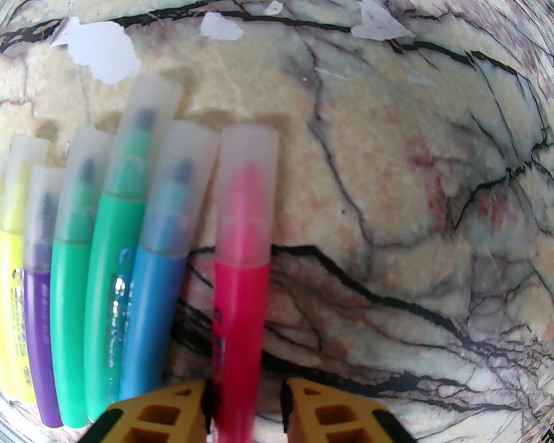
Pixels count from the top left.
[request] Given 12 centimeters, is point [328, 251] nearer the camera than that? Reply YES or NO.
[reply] YES
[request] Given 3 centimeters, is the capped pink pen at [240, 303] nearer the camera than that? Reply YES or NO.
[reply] NO
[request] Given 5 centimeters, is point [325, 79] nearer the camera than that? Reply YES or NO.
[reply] NO
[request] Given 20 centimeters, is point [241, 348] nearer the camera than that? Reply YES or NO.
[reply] YES
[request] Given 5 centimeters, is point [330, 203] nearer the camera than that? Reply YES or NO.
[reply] NO
